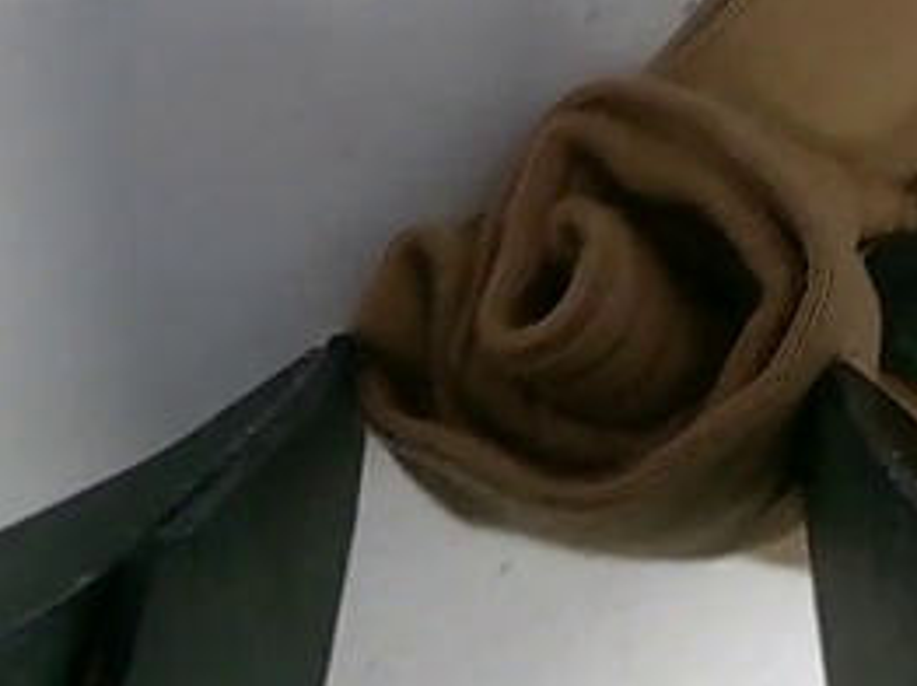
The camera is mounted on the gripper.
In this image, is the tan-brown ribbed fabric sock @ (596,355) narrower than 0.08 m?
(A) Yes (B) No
A
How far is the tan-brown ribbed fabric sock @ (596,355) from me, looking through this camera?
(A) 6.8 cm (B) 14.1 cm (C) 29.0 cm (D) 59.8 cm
B
